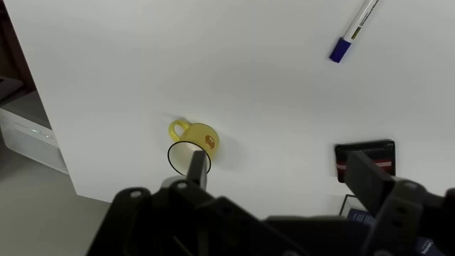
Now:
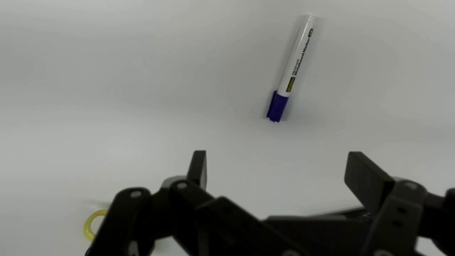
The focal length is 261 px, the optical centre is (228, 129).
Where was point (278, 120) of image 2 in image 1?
[338, 61]
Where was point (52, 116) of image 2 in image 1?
[153, 38]
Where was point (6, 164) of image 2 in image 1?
[104, 75]
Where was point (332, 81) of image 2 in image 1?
[388, 34]
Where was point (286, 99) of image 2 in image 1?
[350, 44]
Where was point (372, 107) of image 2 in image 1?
[413, 59]
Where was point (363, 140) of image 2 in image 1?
[399, 86]
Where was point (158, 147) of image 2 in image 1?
[234, 74]
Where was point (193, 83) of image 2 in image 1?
[277, 23]
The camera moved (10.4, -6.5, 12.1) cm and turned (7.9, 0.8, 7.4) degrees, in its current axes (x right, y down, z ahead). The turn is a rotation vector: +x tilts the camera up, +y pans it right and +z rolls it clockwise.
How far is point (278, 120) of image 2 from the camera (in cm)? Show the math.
Match in image 1: (338, 61)
Lens distortion: small
With the camera's turn undone = (338, 61) rotated by (-7.9, -0.8, -7.4) degrees = (324, 86)
Disparity in x = 324 − 278 = 46 px
Pixels from centre = 324 − 228 = 96 px
Depth = (focal length × move right − pixels from centre × move ahead) / disparity = (261 × 10.4 − 96 × 12.1) / 46 = (2714.4 − 1161.6) / 46 = 1552.8 / 46 = 33.8 cm
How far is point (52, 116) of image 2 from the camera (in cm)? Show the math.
Match in image 1: (153, 38)
Lens distortion: small
With the camera's turn undone = (153, 38) rotated by (-7.9, -0.8, -7.4) degrees = (143, 87)
Disparity in x = 143 − 52 = 91 px
Pixels from centre = 143 − 228 = -85 px
Depth = (focal length × move right − pixels from centre × move ahead) / disparity = (261 × 10.4 − (-85) × 12.1) / 91 = (2714.4 − (-1028.5)) / 91 = 3742.9 / 91 = 41.1 cm
